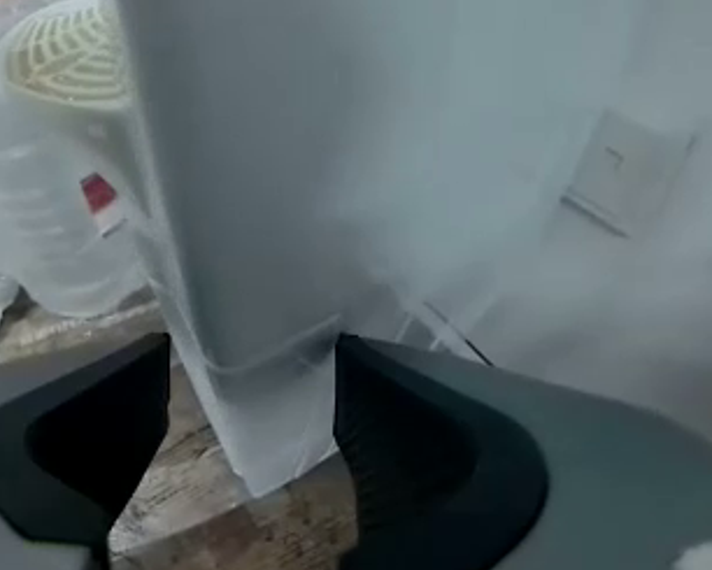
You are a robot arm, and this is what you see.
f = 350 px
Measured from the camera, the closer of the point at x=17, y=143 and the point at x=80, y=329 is the point at x=17, y=143.
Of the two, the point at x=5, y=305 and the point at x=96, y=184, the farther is the point at x=5, y=305.
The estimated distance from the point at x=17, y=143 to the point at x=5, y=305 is 32.6 cm.
